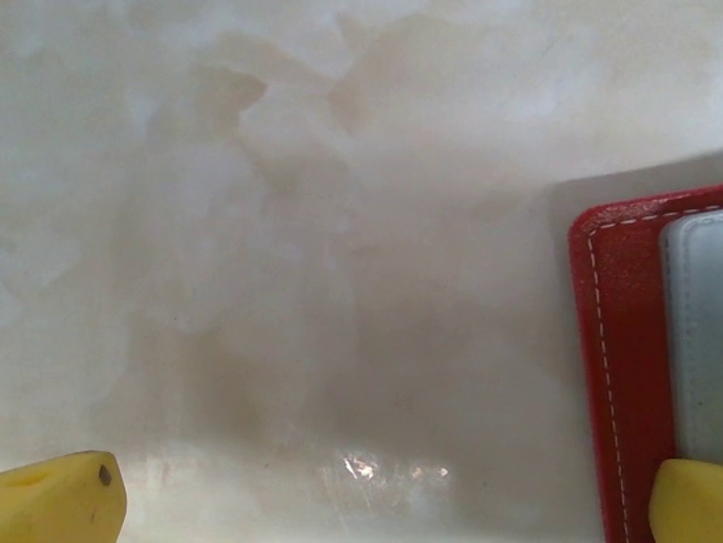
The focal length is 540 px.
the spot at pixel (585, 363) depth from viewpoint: 0.093 m
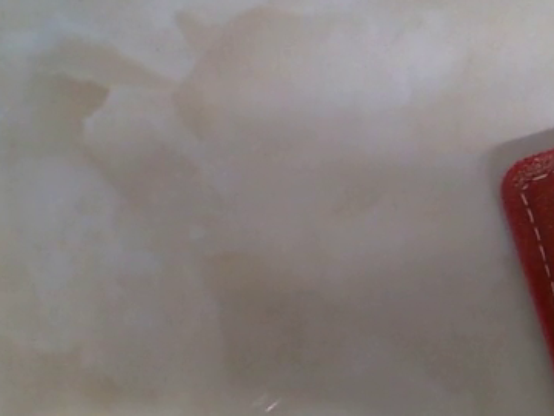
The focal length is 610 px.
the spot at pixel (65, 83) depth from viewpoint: 0.105 m
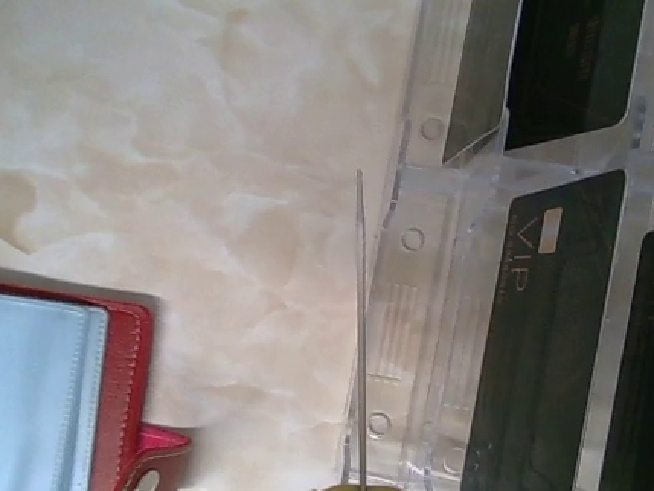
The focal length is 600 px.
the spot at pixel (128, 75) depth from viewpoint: 0.220 m
